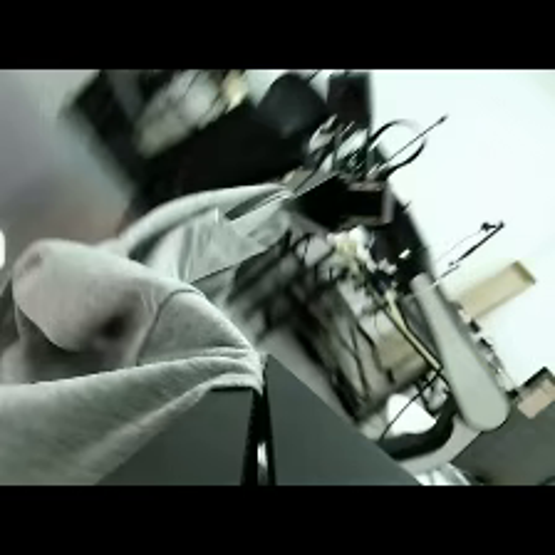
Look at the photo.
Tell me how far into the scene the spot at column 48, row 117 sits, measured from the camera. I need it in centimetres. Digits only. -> 115
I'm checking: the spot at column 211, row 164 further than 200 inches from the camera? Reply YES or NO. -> NO
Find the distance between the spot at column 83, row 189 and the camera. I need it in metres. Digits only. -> 1.11
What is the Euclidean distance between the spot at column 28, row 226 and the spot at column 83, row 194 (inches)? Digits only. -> 9
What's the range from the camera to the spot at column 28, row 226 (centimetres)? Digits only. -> 89
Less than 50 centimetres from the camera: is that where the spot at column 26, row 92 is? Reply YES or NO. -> NO
